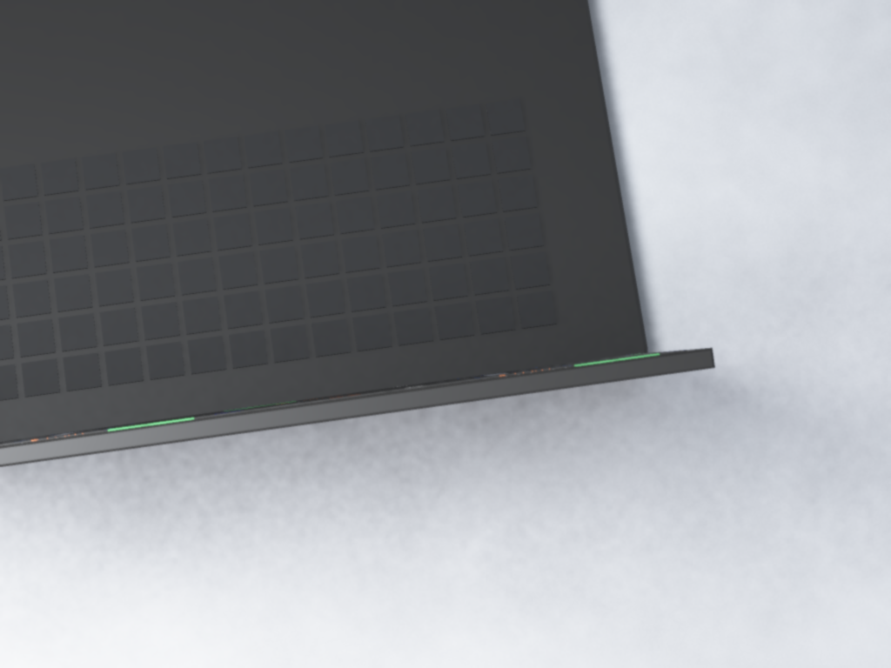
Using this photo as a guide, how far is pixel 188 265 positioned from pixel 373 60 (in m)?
0.13

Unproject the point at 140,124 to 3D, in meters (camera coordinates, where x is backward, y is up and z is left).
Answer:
(-1.372, 0.098, 0.142)

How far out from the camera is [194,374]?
1.34m

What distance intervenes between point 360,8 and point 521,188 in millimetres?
117

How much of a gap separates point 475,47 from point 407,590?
0.851 feet

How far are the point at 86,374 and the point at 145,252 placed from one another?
0.06m

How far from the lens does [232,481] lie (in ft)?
4.38

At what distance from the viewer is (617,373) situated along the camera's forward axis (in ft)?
3.71

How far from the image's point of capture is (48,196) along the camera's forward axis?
136.2 cm

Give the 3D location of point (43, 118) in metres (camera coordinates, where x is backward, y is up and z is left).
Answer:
(-1.373, 0.100, 0.187)

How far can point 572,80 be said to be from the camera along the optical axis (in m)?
1.38

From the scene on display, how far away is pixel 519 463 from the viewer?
1.34 meters

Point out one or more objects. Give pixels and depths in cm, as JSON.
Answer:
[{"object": "laptop", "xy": [302, 217], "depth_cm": 135.9}]

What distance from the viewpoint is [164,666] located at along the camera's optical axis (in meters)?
1.31

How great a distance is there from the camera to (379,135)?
4.498 feet
